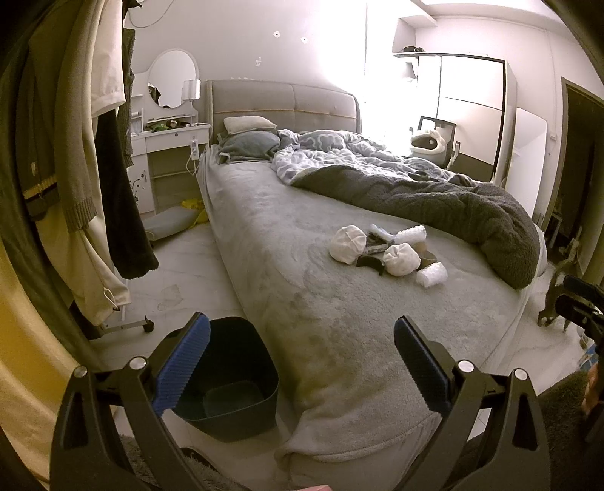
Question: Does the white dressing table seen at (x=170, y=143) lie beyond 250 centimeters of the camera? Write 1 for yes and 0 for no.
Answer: 0

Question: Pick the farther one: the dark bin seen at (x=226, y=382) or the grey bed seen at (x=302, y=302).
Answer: The dark bin

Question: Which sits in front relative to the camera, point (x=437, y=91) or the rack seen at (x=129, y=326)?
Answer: The rack seen at (x=129, y=326)

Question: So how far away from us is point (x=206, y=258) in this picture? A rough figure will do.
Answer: ~116 centimeters

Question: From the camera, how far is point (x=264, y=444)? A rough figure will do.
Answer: ~44 centimeters

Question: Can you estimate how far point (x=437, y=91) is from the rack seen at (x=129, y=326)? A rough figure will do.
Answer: ~312 centimeters

